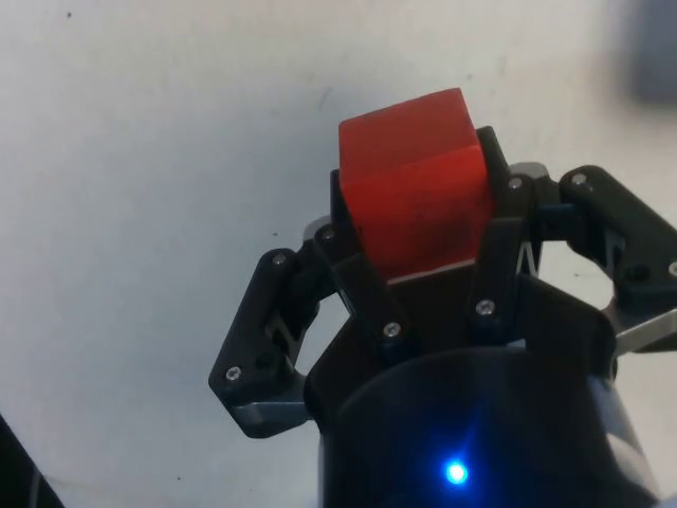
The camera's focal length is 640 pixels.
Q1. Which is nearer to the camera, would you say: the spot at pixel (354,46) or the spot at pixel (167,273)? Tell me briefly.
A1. The spot at pixel (354,46), I think.

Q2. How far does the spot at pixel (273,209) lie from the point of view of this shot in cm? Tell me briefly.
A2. Somewhere near 41.1 cm.

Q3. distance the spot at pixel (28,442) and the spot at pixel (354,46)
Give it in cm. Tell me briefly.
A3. Approximately 44.4 cm.

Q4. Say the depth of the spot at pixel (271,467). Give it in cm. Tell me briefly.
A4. 57.6 cm or so.

